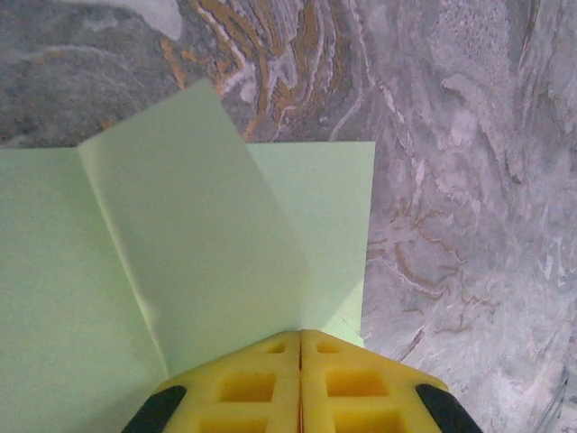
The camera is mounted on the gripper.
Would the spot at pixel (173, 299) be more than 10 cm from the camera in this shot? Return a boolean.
false
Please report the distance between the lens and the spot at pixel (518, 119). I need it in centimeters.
18.7 cm
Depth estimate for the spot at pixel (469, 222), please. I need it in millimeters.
164 mm
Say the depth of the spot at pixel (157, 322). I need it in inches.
2.6 in
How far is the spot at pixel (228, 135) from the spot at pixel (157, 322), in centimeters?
3.8 cm
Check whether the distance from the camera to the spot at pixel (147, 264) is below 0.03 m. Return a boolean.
false
